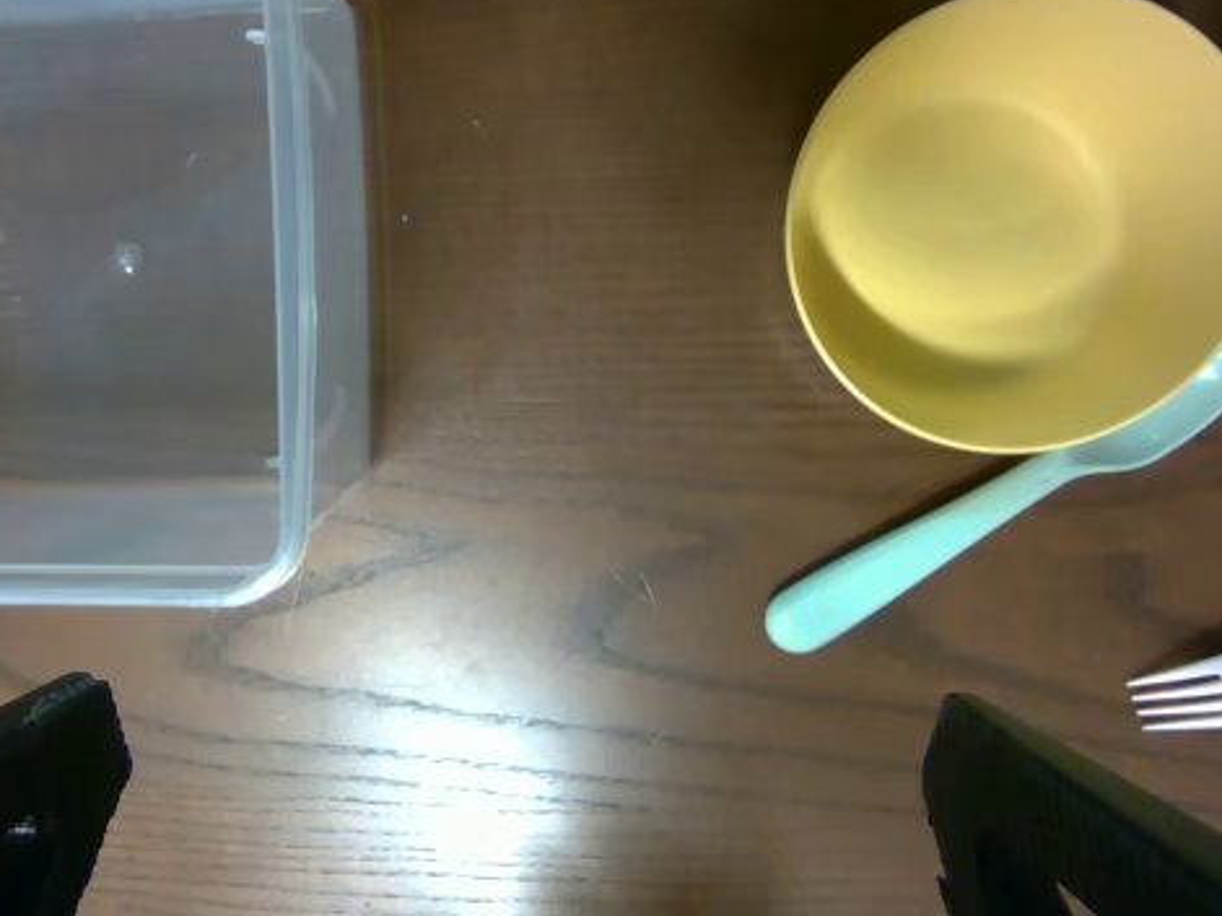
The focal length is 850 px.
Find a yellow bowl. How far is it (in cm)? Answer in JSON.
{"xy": [1028, 219], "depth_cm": 25.6}
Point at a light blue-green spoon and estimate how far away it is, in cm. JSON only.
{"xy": [849, 590], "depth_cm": 27.3}
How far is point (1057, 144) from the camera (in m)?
0.252
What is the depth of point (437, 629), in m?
0.295
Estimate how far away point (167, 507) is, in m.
0.301
